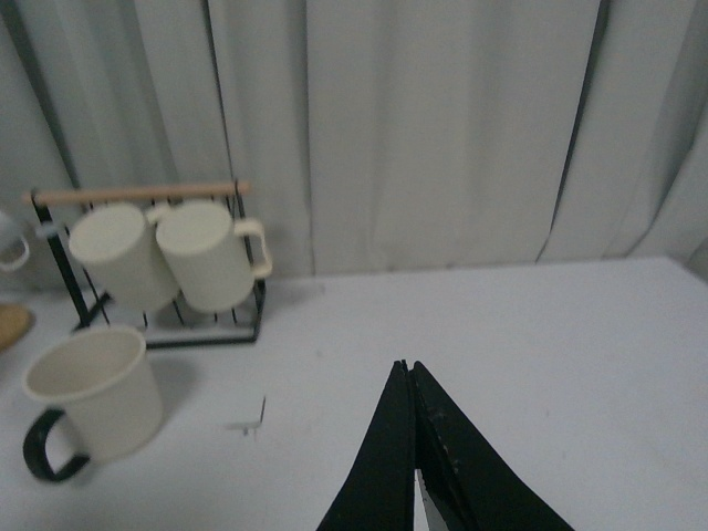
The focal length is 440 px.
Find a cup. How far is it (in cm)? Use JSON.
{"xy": [112, 382], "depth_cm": 34.3}
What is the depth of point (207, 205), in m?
0.447
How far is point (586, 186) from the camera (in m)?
0.579
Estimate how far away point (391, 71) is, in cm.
48.3
